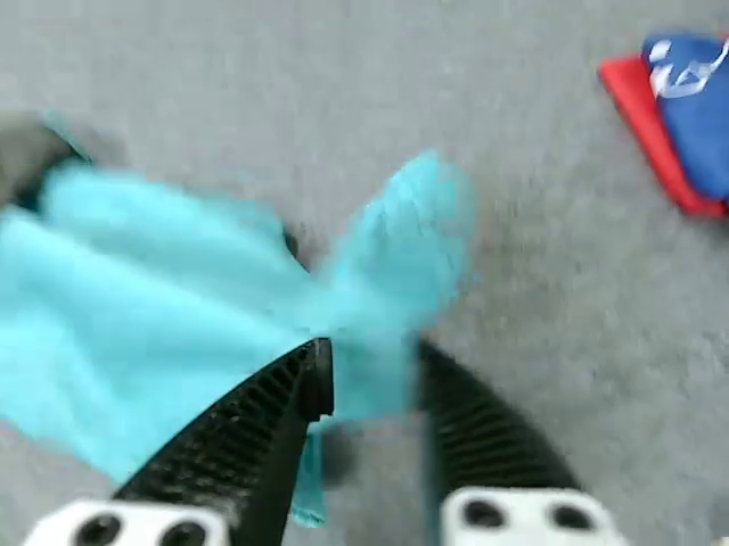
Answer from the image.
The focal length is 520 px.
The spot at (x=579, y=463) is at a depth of 11.6 in.
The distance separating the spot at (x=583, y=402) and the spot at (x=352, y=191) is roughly 7.8 in.
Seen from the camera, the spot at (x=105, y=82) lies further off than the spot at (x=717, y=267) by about 2.8 in.
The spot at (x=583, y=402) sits 12.1 in from the camera.
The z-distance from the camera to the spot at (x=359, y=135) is 14.8 in.
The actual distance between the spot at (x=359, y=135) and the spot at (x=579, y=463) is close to 10.0 in.
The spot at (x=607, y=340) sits 12.5 in from the camera.
